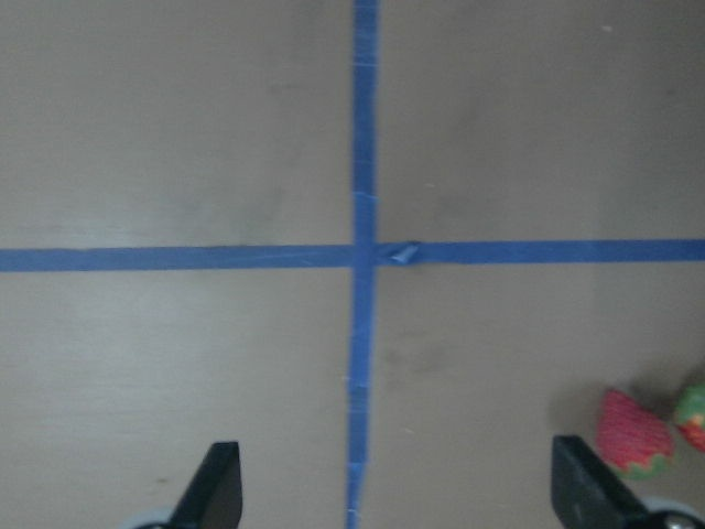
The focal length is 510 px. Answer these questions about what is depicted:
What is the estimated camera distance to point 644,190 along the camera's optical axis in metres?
0.214

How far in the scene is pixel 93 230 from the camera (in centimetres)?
21.4

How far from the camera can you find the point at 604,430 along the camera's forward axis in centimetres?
22.6

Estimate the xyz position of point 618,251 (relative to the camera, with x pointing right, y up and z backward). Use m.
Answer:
(0.114, 0.006, -0.221)

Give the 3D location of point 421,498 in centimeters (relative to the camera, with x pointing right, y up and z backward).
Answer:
(3.3, -11.3, -24.9)

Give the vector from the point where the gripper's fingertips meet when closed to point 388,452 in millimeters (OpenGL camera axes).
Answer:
(4, -30, -82)

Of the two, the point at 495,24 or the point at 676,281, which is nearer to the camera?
the point at 495,24

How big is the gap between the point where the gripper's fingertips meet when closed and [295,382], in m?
0.082

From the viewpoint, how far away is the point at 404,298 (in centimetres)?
22.4

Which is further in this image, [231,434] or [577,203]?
[231,434]

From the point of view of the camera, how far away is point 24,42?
7.73 inches

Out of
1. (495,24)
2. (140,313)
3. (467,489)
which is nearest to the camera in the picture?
(495,24)

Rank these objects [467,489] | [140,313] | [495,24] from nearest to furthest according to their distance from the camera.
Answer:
[495,24] < [140,313] < [467,489]

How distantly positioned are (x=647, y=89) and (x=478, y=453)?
17.5 cm

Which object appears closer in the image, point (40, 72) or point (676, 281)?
point (40, 72)

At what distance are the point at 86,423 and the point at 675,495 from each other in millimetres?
288

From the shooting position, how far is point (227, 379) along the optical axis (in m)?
0.232

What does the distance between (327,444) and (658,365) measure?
0.157m

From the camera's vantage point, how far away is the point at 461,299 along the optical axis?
224 mm

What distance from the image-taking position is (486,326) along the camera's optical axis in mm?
228

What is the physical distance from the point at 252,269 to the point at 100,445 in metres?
0.113

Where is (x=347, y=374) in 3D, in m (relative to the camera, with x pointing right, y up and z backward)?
(-0.003, -0.049, -0.232)

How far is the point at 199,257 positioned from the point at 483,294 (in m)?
0.123

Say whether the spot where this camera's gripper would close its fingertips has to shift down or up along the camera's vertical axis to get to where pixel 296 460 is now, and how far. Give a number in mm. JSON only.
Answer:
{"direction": "down", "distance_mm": 34}

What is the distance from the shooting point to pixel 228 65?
0.200 m

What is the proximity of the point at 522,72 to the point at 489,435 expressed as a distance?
0.162 m

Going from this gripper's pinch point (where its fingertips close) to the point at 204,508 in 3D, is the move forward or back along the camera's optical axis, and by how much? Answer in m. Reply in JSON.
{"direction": "back", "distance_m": 0.049}
